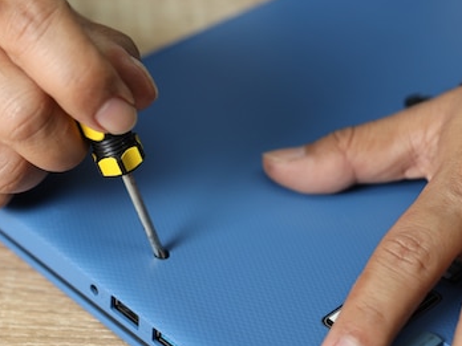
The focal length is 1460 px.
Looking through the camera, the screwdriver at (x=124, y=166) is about 52.2 cm away.
